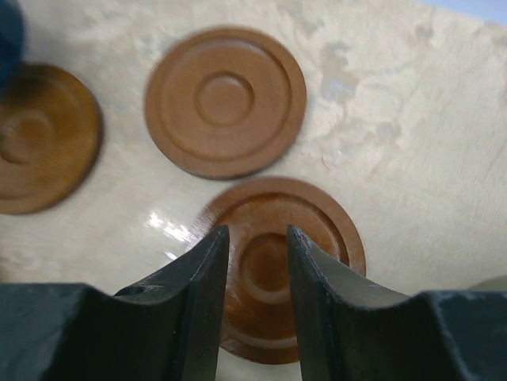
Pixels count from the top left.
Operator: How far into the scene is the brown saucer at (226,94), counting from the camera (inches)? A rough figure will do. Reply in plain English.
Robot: The camera sees the brown saucer at (226,94) at a depth of 8in.
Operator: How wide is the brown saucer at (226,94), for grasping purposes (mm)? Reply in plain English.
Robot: The brown saucer at (226,94) is roughly 107mm across.
